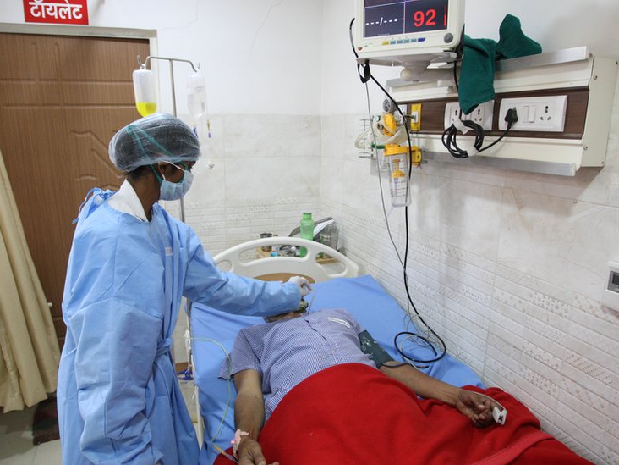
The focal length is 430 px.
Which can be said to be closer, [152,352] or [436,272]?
[152,352]

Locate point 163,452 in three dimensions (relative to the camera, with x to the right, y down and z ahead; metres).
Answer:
(-0.46, 0.69, 1.34)

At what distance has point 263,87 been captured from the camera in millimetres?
2873

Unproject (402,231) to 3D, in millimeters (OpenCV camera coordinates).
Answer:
(464, -4, 2188)

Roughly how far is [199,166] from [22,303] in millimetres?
1288

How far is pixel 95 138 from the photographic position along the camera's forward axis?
2.68 meters

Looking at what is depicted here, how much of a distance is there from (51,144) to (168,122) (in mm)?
1709

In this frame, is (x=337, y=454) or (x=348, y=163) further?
(x=348, y=163)

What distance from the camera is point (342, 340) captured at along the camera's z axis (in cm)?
170

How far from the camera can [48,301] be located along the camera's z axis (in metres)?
2.82

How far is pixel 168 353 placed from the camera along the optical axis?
4.79 feet

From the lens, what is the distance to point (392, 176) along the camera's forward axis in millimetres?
1897

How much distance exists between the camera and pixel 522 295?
151 centimetres

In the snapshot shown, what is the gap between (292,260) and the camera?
2.53 m

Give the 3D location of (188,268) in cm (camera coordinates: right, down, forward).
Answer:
(-47, 14, 167)

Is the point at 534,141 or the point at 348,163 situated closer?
the point at 534,141

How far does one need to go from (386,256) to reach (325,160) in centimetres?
98

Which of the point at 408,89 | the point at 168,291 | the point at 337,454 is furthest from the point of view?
the point at 408,89

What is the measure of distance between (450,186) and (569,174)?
0.64 metres

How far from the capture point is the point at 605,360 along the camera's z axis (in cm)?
125

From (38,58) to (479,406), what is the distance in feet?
9.33

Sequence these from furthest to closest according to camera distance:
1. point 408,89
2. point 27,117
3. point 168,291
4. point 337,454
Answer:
point 27,117 → point 408,89 → point 168,291 → point 337,454

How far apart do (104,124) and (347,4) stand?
1649 millimetres
